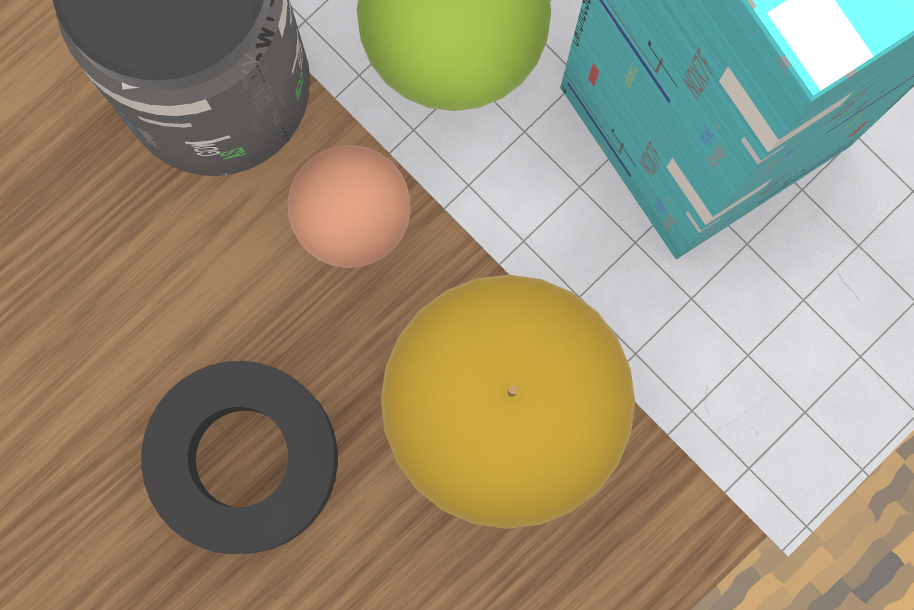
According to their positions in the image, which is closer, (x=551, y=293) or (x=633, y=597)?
(x=551, y=293)

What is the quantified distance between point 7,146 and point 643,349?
0.735 ft

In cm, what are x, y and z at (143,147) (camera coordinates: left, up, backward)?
(10.6, 5.3, -58.8)

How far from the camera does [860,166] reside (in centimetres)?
58.7

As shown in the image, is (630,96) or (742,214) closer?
(630,96)

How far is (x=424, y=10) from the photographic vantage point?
0.535 metres

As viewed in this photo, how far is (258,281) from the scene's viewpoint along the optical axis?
582 millimetres

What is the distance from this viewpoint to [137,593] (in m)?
0.569

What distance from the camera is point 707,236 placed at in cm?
56.6

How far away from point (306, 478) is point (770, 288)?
0.545ft

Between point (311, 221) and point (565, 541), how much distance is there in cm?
13.4

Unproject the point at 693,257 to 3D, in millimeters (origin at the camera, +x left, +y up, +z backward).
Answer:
(-79, 16, -583)

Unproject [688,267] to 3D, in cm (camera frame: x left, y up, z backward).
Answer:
(-7.7, 1.3, -58.3)

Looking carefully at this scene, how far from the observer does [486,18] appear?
1.758 feet

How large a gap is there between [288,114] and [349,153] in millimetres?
24

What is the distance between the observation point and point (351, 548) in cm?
57.1

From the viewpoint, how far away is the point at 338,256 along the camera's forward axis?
55.5 centimetres

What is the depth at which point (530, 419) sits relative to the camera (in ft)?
1.658

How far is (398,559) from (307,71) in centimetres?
16.2

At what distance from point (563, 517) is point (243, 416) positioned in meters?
0.111
